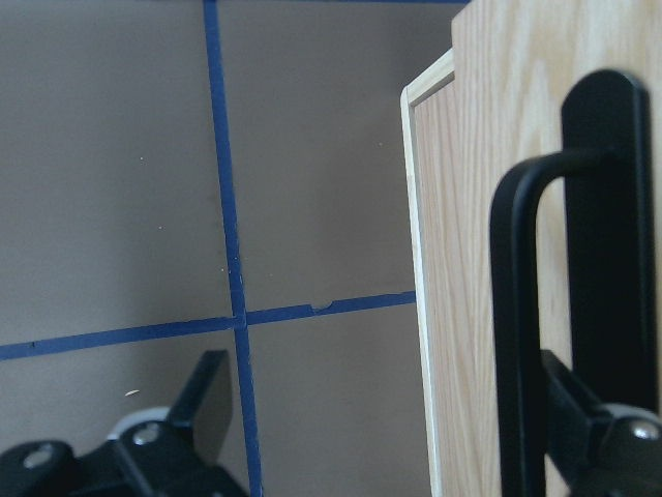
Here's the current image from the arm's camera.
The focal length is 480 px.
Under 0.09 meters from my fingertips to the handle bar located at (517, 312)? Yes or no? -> yes
